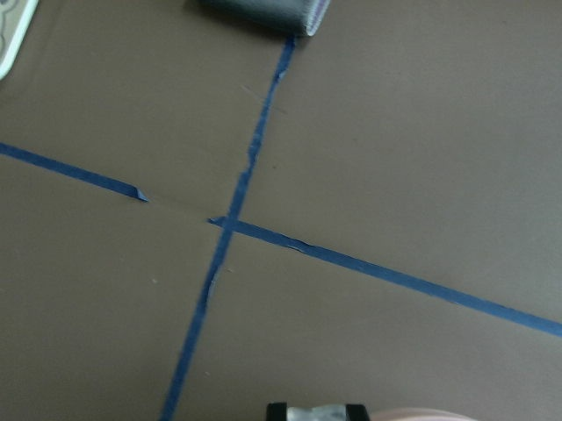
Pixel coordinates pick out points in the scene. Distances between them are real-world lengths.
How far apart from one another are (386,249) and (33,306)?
0.30 meters

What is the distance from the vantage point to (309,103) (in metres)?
0.35

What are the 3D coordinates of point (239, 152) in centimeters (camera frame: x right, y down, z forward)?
(-3.7, -5.0, 35.2)

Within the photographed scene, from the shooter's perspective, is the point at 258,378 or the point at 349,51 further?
the point at 349,51

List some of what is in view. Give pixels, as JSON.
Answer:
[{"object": "small clear ice cube", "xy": [314, 412]}]

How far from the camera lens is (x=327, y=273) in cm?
33.5

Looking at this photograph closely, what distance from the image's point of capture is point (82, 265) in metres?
0.35

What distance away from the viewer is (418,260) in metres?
0.33

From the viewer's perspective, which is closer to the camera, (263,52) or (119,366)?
(119,366)

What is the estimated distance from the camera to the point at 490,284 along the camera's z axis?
328 millimetres

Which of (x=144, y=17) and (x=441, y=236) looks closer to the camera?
(x=441, y=236)

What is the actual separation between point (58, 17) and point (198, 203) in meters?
0.22

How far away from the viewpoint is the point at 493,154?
34.1 cm

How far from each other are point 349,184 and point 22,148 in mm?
292

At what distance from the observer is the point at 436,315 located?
1.071ft

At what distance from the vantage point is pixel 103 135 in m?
0.36

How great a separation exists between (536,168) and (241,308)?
0.27m

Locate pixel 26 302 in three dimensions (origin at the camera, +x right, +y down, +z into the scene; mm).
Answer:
(-217, 79, 344)
